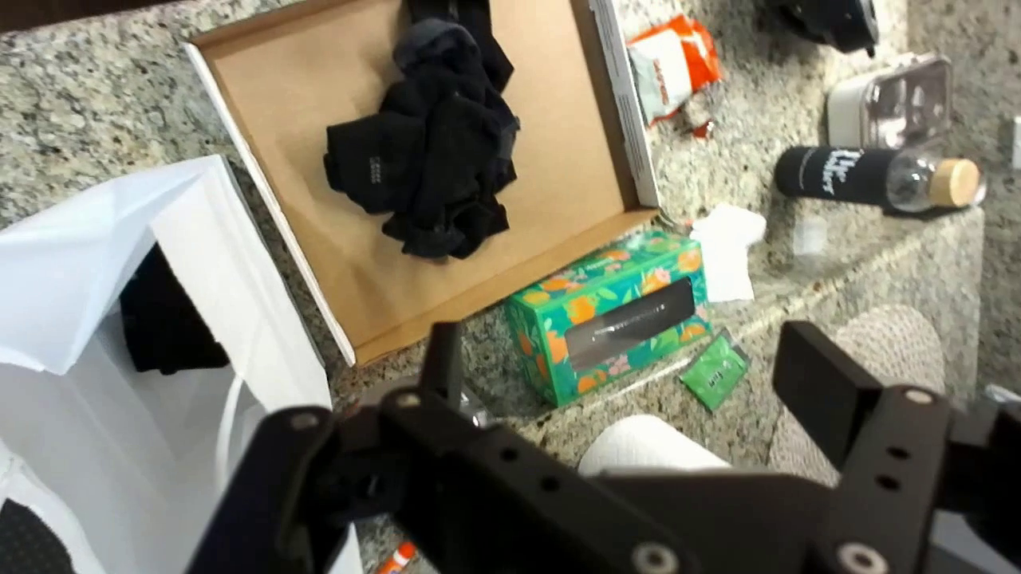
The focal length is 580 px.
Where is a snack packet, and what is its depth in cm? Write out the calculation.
Position in the image: (675, 60)
Opposite edges: (636, 84), (714, 47)
Size in the image = sqrt((714 - 636)^2 + (84 - 47)^2) = 86 px
True size: about 9.4 cm
Depth = focal length * true size / size in the image = 580 * 9.4 / 86 = 63.4 cm
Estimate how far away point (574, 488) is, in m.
0.086
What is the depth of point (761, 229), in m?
0.825
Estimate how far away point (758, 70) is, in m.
0.769
